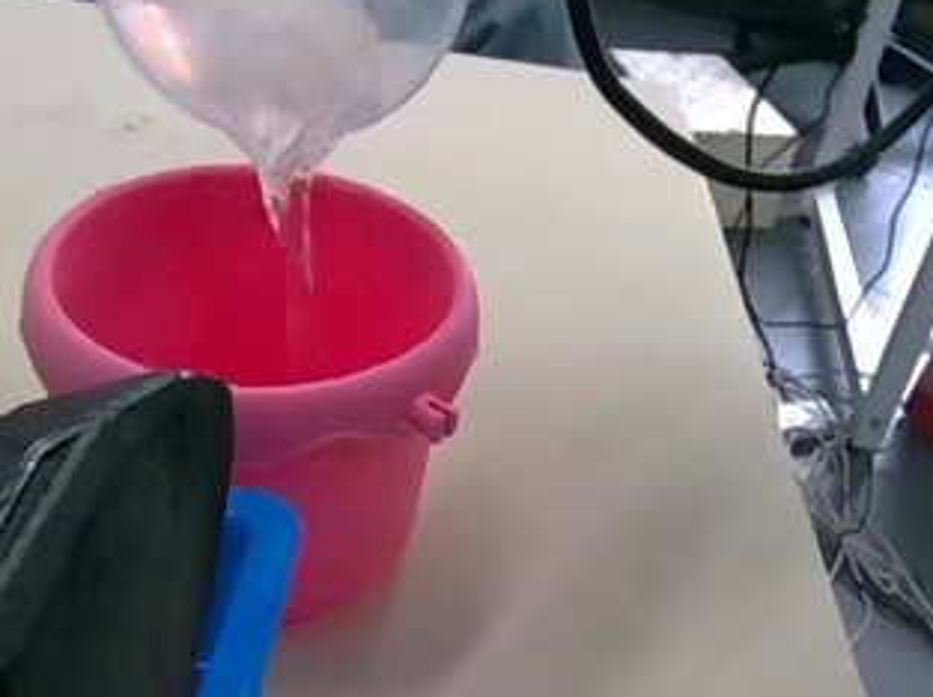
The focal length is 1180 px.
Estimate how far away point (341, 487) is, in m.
0.292
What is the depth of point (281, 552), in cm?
25.4
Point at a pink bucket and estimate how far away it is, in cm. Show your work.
Location: (165, 272)
Opposite edges: (116, 189), (422, 480)
Span in pixels = √((422 − 116)² + (480 − 189)²) = 422 px
Actual span ≈ 11.0 cm
Distance from the camera = focal length × actual span ÷ span in pixels = 1180 × 11.0 ÷ 422 = 30.8 cm
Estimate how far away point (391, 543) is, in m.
0.335
